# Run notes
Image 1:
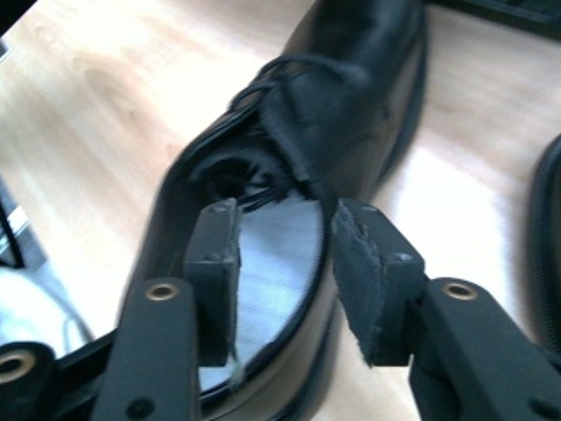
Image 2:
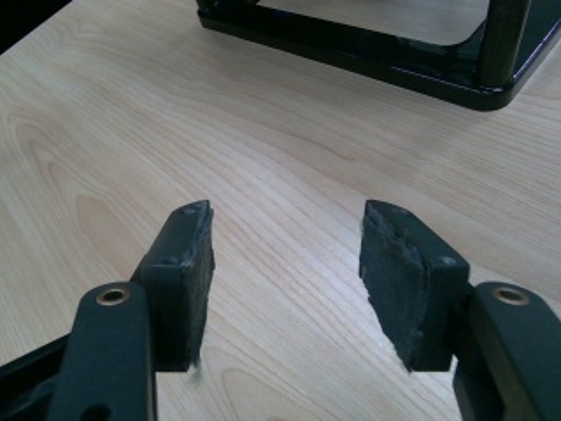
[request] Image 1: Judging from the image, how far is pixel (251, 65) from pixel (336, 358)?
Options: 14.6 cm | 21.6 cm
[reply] 21.6 cm
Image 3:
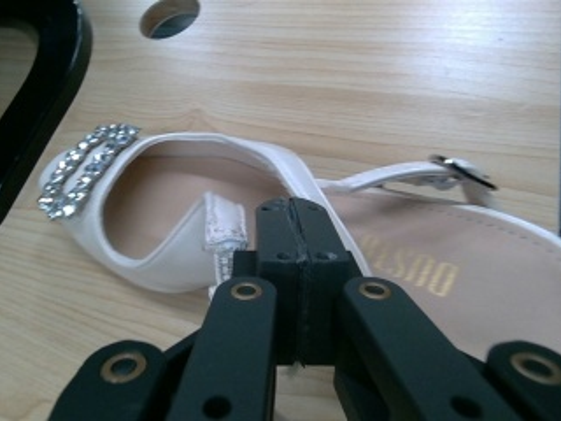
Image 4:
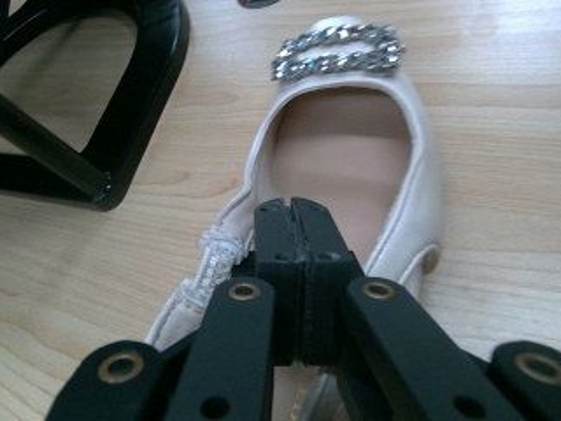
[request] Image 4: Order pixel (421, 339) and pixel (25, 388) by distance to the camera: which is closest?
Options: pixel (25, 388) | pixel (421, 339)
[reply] pixel (421, 339)
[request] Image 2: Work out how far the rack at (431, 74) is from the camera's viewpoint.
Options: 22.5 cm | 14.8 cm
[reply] 22.5 cm
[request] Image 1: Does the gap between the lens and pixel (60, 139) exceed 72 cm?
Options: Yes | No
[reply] No
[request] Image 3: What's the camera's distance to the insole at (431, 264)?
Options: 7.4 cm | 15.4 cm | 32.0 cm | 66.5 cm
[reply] 15.4 cm
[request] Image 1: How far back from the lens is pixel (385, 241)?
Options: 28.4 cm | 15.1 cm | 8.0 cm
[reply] 8.0 cm
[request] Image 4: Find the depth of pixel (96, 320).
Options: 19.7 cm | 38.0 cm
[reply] 19.7 cm
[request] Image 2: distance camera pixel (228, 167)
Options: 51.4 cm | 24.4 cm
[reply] 24.4 cm
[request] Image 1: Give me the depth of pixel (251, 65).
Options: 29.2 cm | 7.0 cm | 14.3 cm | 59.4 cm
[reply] 29.2 cm
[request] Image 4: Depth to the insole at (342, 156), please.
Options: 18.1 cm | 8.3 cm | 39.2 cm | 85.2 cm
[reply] 18.1 cm
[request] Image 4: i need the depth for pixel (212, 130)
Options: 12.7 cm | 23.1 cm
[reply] 23.1 cm
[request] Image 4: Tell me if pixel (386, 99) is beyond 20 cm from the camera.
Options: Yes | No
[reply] No
